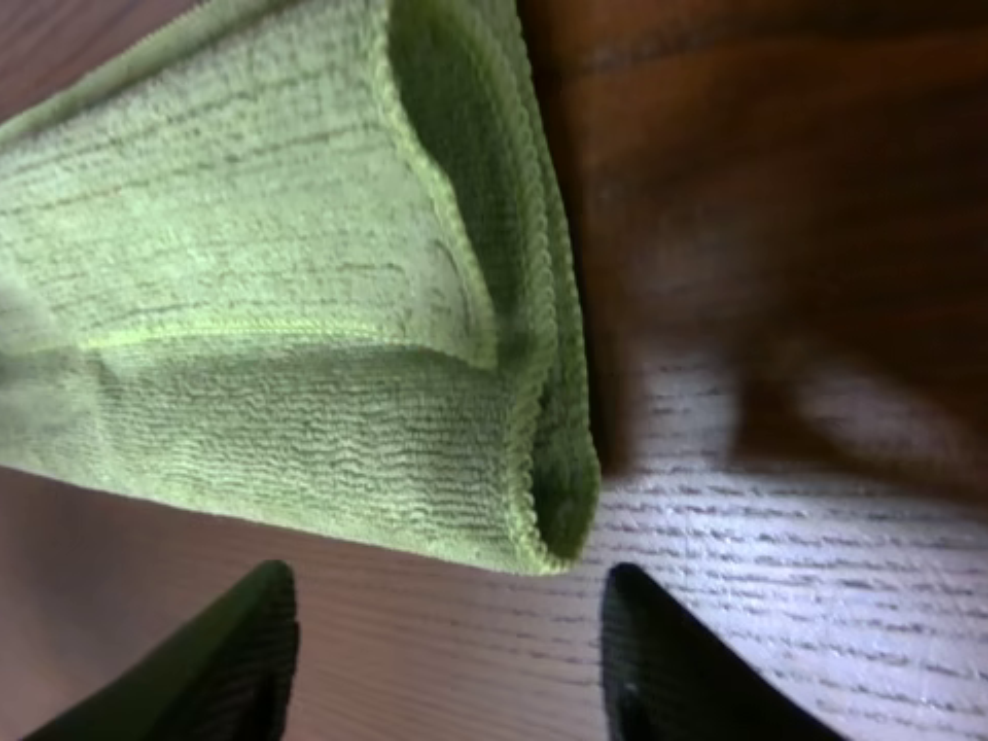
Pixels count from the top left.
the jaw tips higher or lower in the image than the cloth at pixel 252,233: lower
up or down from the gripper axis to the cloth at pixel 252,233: up
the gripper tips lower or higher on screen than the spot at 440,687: higher
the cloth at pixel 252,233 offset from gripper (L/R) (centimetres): 3.9 to the left
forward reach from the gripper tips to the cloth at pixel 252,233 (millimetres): 61
